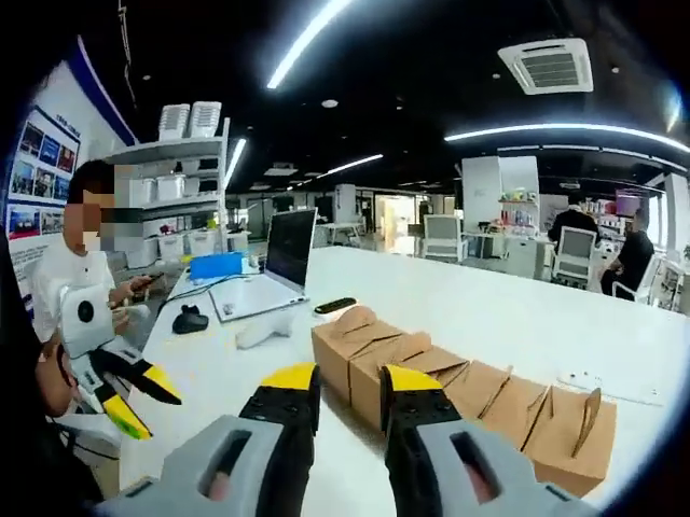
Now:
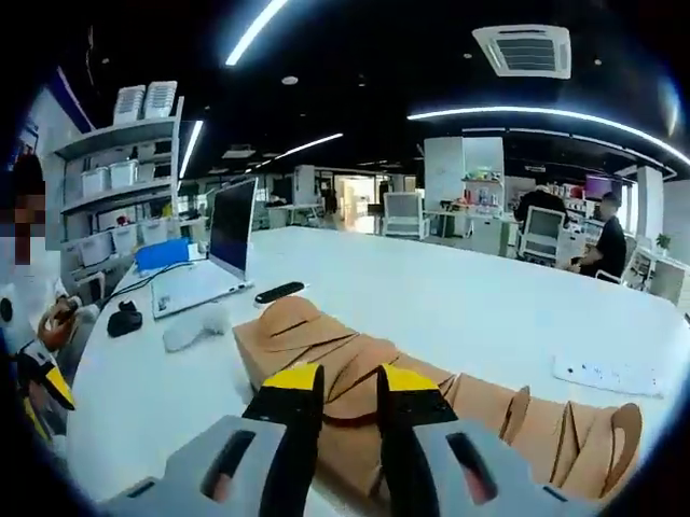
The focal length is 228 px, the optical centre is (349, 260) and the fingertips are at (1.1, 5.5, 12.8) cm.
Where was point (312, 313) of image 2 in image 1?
[373, 319]
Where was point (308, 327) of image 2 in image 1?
[371, 329]
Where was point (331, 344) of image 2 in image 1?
[387, 339]
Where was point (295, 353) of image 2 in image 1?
[360, 347]
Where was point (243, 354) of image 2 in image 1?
[317, 350]
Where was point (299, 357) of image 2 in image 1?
[360, 350]
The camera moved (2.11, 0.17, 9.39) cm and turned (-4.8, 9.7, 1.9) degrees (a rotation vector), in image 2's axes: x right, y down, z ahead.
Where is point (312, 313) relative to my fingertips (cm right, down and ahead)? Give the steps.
In image 1: (373, 319)
Lens distortion: too large to triangulate
Depth ≈ 23.2 cm
Right of the camera ≈ -3.9 cm
Down from the camera ≈ 5.6 cm
From the fingertips = (right, down, depth) − fingertips = (-3.9, 5.6, 23.2) − (1.1, 5.5, 12.8) = (-5.0, 0.1, 10.4) cm
Would closing now pinch that exact spot? no
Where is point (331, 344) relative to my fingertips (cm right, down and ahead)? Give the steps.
In image 1: (387, 339)
Lens distortion: too large to triangulate
Depth ≈ 19.0 cm
Right of the camera ≈ -1.6 cm
Down from the camera ≈ 7.3 cm
From the fingertips = (right, down, depth) − fingertips = (-1.6, 7.3, 19.0) − (1.1, 5.5, 12.8) = (-2.7, 1.8, 6.2) cm
Would closing now pinch that exact spot? no
